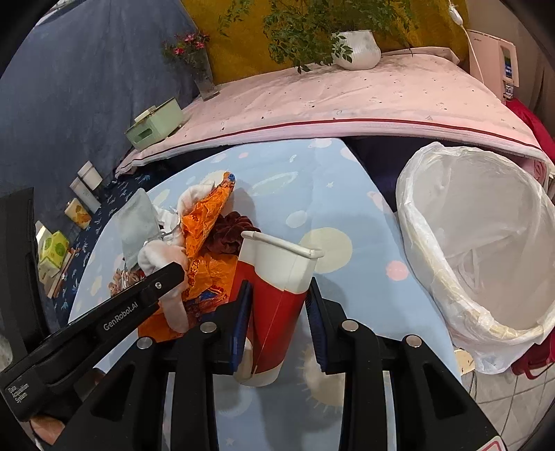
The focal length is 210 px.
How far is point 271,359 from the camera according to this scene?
0.329ft

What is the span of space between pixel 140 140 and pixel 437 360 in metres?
0.837

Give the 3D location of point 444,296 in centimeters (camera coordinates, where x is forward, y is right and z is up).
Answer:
(11.7, 12.0, -4.6)

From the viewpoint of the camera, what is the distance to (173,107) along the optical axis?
0.571 m

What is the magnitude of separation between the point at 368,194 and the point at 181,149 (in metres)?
0.472

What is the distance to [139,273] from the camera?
25.3cm

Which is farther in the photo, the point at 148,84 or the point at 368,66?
the point at 148,84

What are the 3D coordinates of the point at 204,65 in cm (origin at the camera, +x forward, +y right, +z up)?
(79.6, -37.9, 85.6)

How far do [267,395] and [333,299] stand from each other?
0.094 meters

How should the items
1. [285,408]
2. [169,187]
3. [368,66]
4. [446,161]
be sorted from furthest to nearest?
1. [368,66]
2. [169,187]
3. [446,161]
4. [285,408]

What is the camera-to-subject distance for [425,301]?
0.131 m

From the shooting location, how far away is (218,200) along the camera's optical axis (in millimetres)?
198

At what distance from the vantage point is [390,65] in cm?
46.4

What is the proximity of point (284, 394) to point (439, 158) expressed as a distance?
0.297 metres

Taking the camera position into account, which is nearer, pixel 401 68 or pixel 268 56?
pixel 401 68

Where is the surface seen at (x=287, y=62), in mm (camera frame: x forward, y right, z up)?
(781, 38, 804)

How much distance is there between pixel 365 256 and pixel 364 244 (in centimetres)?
1.3

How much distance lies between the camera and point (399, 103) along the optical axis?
0.268 m

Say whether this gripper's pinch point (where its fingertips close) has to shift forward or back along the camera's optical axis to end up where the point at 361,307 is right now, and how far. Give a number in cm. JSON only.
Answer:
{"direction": "forward", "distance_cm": 2.1}

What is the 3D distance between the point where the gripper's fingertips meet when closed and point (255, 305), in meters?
0.030

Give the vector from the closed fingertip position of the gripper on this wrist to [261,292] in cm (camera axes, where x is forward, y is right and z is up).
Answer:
(-3.0, -0.9, 0.8)

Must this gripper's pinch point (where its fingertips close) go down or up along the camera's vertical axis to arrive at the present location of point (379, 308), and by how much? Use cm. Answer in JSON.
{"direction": "down", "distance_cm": 2.1}

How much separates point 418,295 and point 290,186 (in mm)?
195

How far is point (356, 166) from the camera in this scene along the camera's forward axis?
25.8 centimetres

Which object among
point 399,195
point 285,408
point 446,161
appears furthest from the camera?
point 446,161

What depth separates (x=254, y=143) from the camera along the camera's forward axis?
0.391 m

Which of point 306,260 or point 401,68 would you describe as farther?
point 401,68
